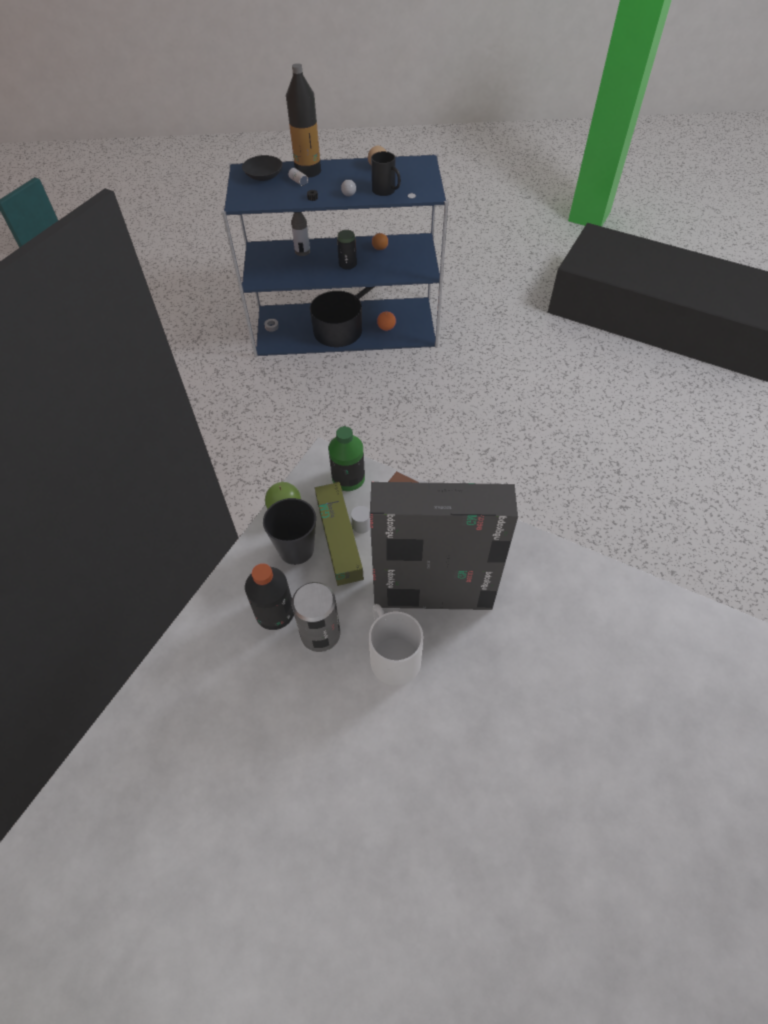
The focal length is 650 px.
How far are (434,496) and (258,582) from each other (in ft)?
0.997

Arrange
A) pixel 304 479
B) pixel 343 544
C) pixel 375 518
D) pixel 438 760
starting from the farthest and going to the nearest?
pixel 304 479
pixel 343 544
pixel 438 760
pixel 375 518

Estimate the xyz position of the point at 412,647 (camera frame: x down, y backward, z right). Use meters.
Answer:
(0.219, -1.058, 0.046)

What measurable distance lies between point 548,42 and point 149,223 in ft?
7.178

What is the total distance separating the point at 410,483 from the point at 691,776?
23.13 inches

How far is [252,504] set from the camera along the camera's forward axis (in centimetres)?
213.2

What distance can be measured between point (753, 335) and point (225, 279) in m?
2.085

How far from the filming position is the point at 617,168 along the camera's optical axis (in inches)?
108.76

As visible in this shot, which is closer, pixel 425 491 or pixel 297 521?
pixel 425 491

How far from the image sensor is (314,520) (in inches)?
42.94

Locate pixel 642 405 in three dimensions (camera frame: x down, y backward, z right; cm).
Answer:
(-38.5, -236.3, 93.4)

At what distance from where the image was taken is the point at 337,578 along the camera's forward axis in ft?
3.629

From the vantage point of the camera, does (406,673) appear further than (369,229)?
No

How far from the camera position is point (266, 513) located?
3.609 ft

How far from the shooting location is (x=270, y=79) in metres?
3.349

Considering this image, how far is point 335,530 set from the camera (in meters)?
1.145

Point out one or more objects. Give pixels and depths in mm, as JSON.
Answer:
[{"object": "cup", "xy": [291, 526], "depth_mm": 1165}, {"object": "box", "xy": [339, 534], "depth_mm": 1140}]

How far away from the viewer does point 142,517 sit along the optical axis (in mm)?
1506
